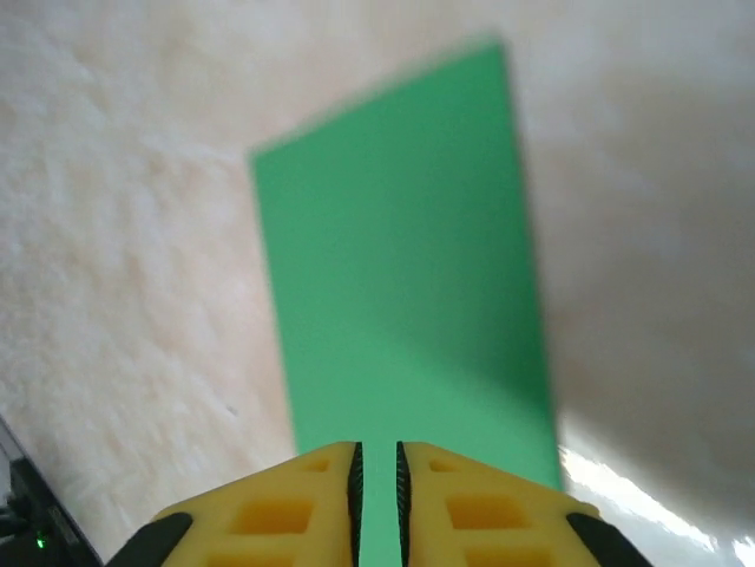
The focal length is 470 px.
What's the planar correction from the current tool axis to the paper at <400, 272> (millimetres)? Answer in a sentence.
Along its own axes, the gripper should go toward the paper at <400, 272> by 6 millimeters to the right and 20 millimeters up.
Along the approach direction, how far is the paper at <400, 272> past the fingertips (millimetres)? Answer in a sentence.
The gripper's remaining advance to be level with the paper at <400, 272> is 50 millimeters.
